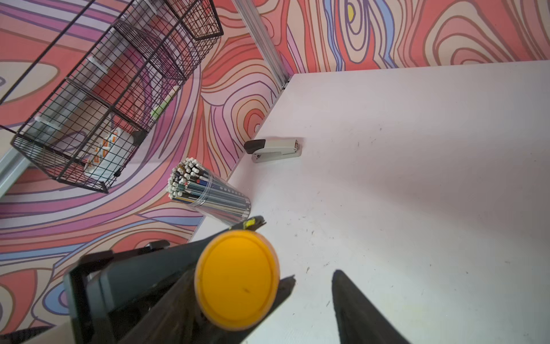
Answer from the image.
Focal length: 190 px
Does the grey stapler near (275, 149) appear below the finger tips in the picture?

No.

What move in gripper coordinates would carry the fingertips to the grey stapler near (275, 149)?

0.020 meters right / 0.083 meters down / 0.397 meters forward.

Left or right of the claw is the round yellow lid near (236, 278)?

Left.

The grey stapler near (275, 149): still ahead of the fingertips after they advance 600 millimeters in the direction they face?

No.

